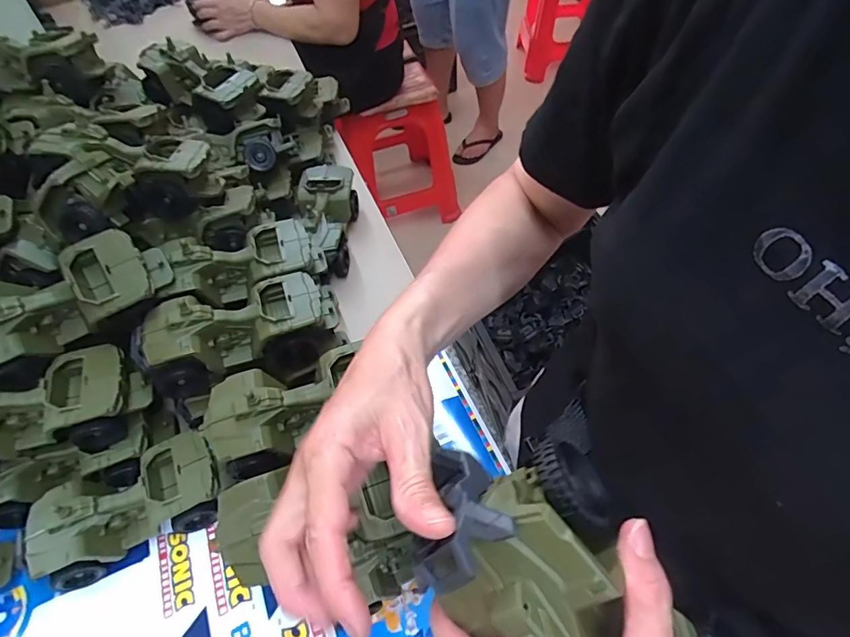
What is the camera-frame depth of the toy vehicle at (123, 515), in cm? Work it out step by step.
Edges: (24, 550), (213, 469)
Real span parallel to the image plane ≈ 20.2 cm
Span in pixels = √((213 - 24)² + (550 - 469)²) = 206 px
Focal length ≈ 490 px
Depth = focal length · real span / span in pixels = 490 · 20.2 / 206 = 48.0 cm
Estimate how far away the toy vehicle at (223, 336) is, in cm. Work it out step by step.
Edges: (134, 361), (340, 317)
Real span parallel to the image plane ≈ 21.9 cm
Span in pixels = √((340 - 134)² + (361 - 317)²) = 211 px
Depth = focal length · real span / span in pixels = 490 · 21.9 / 211 = 50.9 cm
